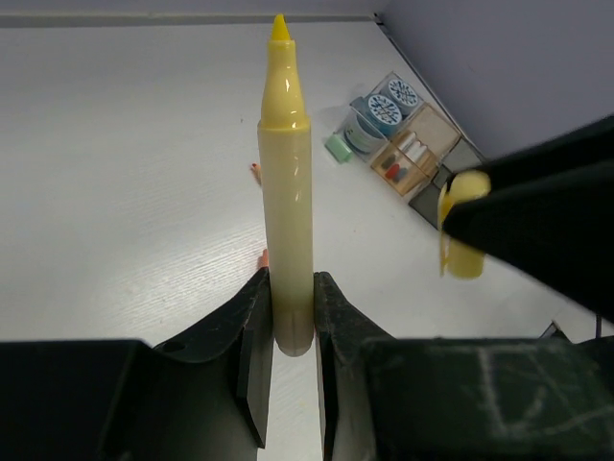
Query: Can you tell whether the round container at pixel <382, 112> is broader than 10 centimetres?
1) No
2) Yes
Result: 1
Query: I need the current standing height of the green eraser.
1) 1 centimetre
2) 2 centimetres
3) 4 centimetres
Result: 2
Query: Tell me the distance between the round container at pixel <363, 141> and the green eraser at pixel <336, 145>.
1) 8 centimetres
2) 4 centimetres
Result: 2
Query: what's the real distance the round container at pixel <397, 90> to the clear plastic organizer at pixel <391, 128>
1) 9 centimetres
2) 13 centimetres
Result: 1
